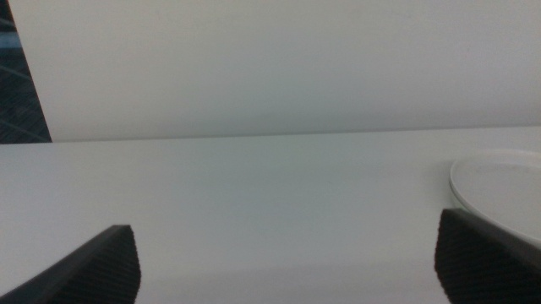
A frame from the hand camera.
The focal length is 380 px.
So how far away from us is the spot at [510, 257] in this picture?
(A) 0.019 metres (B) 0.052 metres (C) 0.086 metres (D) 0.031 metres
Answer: (C) 0.086 metres
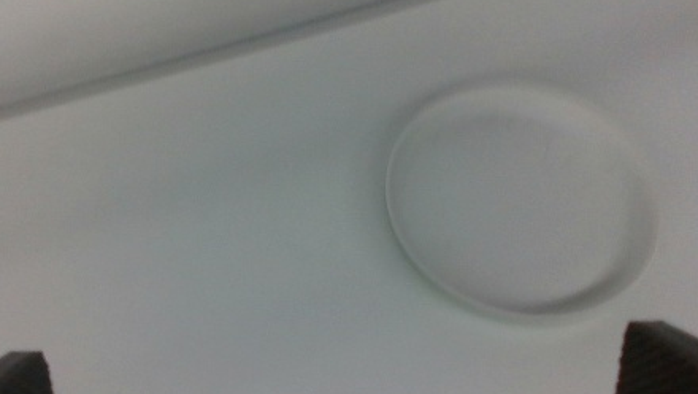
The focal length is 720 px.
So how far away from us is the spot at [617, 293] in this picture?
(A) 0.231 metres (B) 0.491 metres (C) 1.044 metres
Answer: (B) 0.491 metres
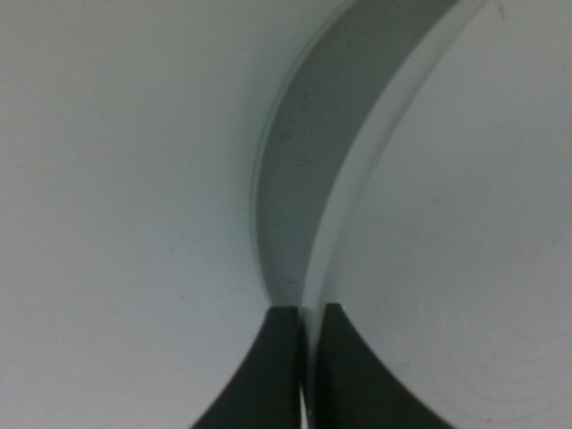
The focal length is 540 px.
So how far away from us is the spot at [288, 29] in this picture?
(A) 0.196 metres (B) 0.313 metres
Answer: (A) 0.196 metres
